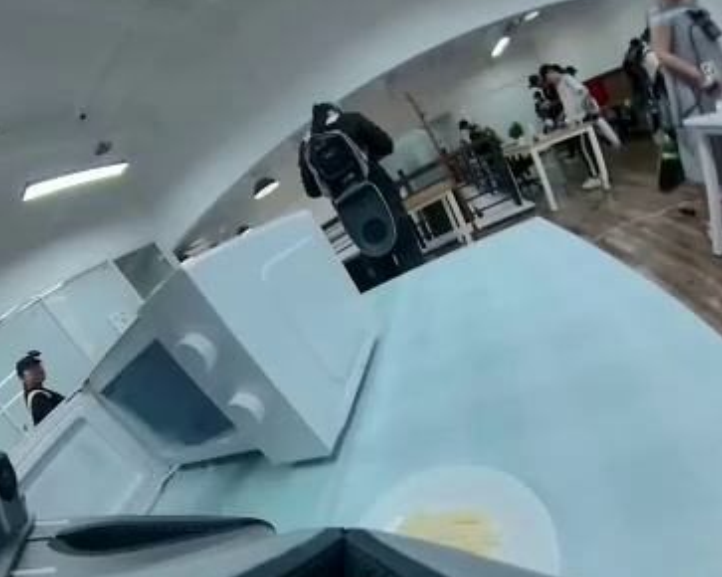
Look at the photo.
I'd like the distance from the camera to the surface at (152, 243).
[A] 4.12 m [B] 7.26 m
A
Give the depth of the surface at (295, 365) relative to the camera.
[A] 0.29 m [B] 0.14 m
A
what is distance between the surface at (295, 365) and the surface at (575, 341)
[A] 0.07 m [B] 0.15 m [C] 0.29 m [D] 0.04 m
C
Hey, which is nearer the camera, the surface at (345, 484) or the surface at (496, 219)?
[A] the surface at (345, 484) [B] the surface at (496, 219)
A
